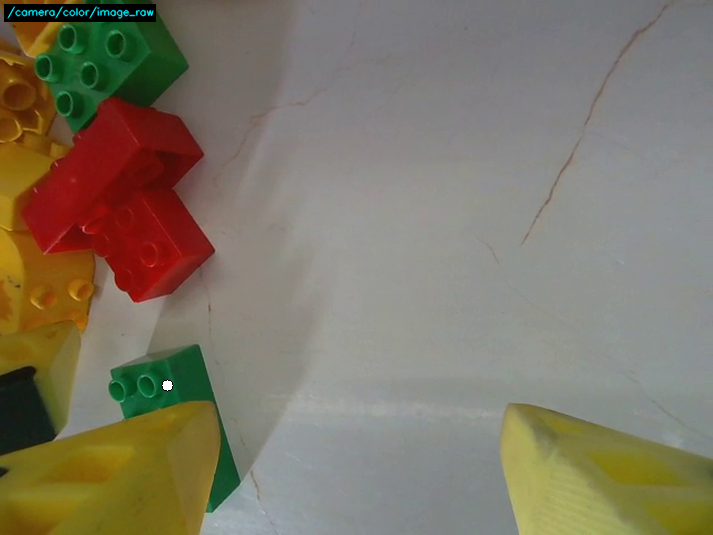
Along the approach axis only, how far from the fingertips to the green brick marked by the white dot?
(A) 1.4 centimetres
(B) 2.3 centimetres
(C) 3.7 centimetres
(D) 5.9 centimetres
(D) 5.9 centimetres
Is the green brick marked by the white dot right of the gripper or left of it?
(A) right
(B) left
(B) left
